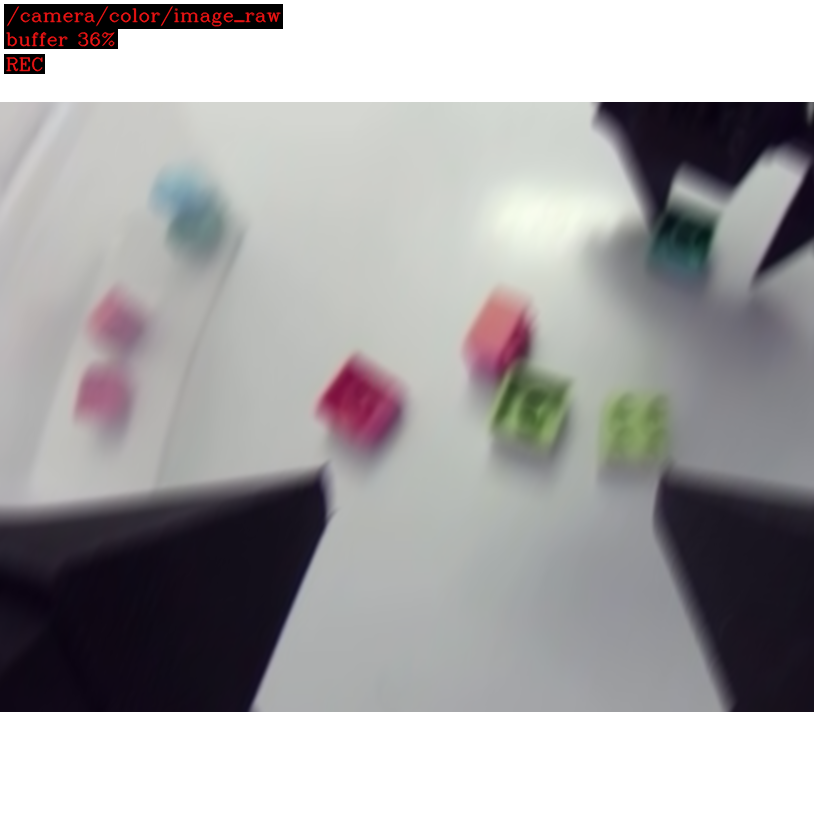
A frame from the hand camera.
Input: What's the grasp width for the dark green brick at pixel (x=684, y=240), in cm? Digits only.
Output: 3.3
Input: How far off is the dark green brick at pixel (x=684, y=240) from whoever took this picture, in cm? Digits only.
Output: 29.2
